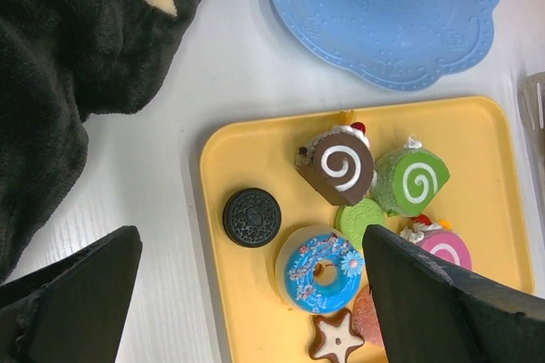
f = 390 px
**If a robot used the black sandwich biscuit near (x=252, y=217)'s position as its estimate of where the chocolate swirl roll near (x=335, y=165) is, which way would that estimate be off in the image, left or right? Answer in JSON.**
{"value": "left"}

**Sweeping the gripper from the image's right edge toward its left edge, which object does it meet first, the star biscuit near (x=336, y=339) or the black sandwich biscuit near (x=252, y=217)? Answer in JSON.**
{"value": "the star biscuit"}

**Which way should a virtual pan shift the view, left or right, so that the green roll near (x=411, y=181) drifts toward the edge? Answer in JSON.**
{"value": "left"}

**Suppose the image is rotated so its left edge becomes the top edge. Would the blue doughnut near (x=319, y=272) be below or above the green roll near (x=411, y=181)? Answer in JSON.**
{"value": "above"}

